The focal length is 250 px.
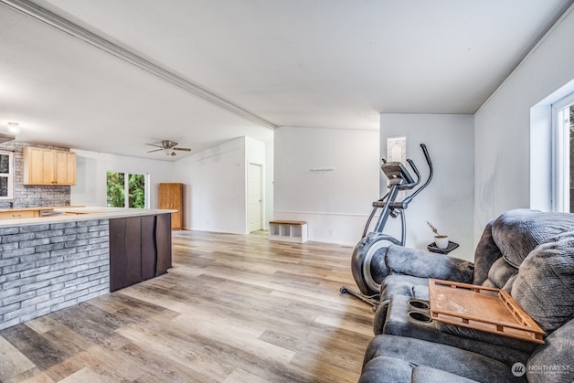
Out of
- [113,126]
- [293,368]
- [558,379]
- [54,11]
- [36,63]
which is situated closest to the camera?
[558,379]

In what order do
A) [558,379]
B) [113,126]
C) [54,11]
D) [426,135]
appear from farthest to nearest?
[113,126]
[426,135]
[54,11]
[558,379]

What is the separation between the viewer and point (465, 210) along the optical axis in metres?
3.64

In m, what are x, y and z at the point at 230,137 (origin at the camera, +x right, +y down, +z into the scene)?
(-1.48, -1.42, 6.51)

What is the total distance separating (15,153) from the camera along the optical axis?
5.07 m

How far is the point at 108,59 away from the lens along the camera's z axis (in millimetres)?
2673

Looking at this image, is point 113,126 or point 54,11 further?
point 113,126

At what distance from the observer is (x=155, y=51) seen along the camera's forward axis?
8.35 feet

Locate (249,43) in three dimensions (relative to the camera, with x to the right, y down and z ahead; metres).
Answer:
(-0.34, -1.35, 2.24)

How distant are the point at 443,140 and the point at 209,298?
388 cm

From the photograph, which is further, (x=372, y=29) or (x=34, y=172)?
(x=34, y=172)

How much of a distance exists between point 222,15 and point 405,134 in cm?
313

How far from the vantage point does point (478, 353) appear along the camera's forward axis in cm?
101

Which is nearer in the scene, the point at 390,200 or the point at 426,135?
the point at 390,200

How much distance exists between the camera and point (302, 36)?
204 cm

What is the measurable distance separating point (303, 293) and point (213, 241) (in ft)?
11.2

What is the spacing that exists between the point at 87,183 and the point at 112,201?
777 mm

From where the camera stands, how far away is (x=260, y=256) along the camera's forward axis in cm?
439

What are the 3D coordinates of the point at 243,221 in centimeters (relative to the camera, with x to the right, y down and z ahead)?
(-116, 81, 661)

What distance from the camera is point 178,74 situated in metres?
3.12

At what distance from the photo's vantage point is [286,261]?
405 centimetres

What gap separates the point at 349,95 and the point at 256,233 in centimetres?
455

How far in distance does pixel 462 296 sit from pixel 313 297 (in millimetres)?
1676
